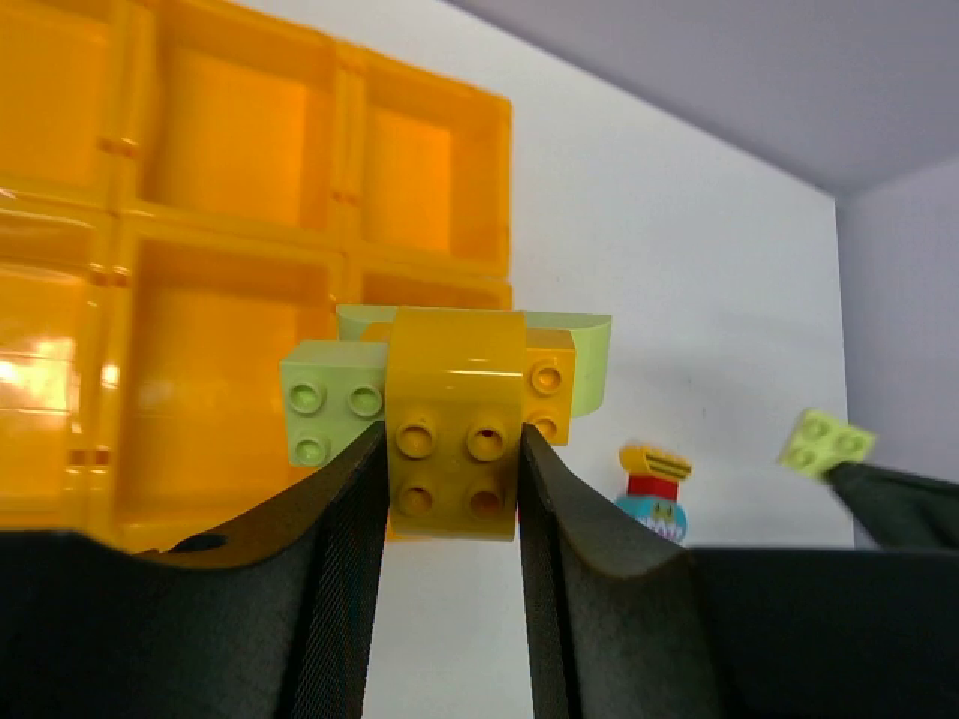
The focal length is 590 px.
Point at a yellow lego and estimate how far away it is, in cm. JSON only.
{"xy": [457, 360], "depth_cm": 13.1}
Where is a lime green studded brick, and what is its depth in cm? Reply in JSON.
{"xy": [820, 442], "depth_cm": 28.5}
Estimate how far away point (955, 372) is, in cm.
67.7
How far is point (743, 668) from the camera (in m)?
0.030
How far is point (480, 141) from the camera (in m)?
0.464
